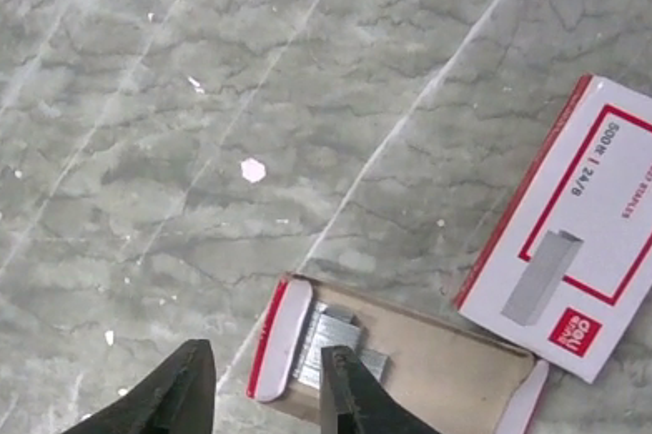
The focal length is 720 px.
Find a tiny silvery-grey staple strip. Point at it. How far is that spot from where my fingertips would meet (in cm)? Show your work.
Where the fingertips would meet: pixel (266, 363), depth: about 14.9 cm
Tiny silvery-grey staple strip: pixel (558, 246), depth: about 18.1 cm
Forward = object depth - fingertip depth = 18.1 - 14.9 = 3.2 cm
Right of the fingertips: about 7.2 cm
Down from the fingertips: about -2.5 cm
Straight-line distance = sqrt(forward^2 + right^2 + down^2) = sqrt(3.2^2 + 7.2^2 + (-2.5)^2) = 8.3 cm
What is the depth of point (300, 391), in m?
0.206
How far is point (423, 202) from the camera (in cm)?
19.9
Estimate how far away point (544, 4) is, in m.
0.187
